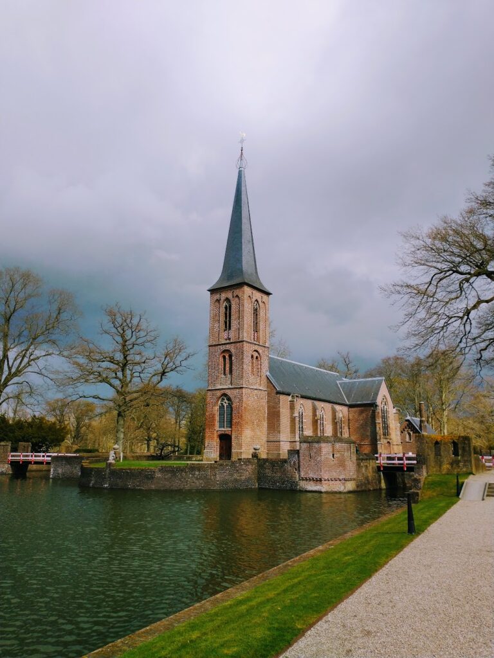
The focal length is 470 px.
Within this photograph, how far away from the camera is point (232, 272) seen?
38625mm

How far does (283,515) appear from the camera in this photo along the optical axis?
19.2m

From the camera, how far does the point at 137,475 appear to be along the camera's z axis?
2848 cm

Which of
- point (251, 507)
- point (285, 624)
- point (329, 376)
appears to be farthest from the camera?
point (329, 376)

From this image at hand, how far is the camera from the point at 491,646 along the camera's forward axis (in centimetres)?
499

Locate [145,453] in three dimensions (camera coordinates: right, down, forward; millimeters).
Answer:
(-9863, 12117, 46031)

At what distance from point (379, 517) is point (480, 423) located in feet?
101

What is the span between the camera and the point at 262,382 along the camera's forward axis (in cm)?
3734

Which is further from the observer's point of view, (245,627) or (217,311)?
(217,311)

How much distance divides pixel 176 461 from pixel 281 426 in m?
8.49

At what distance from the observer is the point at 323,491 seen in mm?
28797

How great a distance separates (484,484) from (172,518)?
1269 centimetres

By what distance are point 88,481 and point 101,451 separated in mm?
26123

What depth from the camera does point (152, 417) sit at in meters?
46.6

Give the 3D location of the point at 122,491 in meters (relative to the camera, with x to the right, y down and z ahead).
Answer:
(-7.23, 9.44, 27.47)

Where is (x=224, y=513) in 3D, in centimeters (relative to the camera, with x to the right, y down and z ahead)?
(-92, 768, 1970)

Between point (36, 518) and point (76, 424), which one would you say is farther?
point (76, 424)

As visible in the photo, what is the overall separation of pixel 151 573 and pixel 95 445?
58.8 m

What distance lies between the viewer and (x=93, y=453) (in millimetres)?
43969

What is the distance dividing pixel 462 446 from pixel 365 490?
8224mm

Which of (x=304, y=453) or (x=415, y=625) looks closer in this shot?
(x=415, y=625)

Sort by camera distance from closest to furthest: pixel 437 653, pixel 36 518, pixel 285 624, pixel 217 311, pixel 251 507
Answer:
1. pixel 437 653
2. pixel 285 624
3. pixel 36 518
4. pixel 251 507
5. pixel 217 311

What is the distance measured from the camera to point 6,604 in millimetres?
8758
